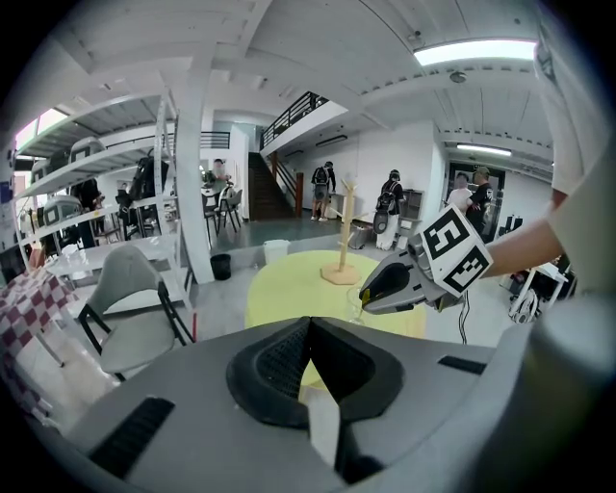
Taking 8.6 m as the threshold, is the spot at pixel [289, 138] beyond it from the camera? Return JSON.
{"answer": false}

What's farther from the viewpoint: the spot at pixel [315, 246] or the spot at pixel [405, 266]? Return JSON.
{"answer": "spot at pixel [315, 246]"}

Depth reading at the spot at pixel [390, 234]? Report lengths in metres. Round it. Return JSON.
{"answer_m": 2.7}

